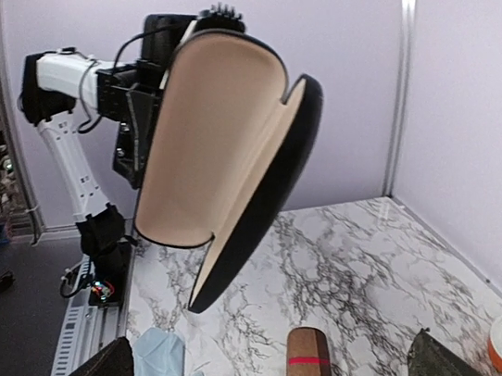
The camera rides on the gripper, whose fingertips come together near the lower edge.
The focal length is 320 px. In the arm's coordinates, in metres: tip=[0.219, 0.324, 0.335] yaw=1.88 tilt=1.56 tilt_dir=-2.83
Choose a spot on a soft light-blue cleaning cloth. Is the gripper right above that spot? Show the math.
Soft light-blue cleaning cloth: at (159, 352)
Spot straight below the gripper: below the picture
Gap right in the picture: about -0.173 m
Gap up in the picture: about 0.225 m
Picture right, in the arm's axes = (cos(yaw), sin(yaw)) = (cos(1.88), sin(1.88)) = (-0.304, 0.953)
Picture up, in the arm's axes = (-sin(yaw), cos(yaw)) = (-0.953, -0.304)
Move = gap right * picture right + gap up * picture up = -0.173 * (-0.304, 0.953) + 0.225 * (-0.953, -0.304) = (-0.162, -0.233) m
Goal = tip + move = (0.219, 0.324) + (-0.162, -0.233) = (0.057, 0.091) m
Length of the move = sqrt((-0.162)^2 + (-0.233)^2) = 0.284 m
Lined up (within 0.02 m)? 0.284 >= 0.02, so no
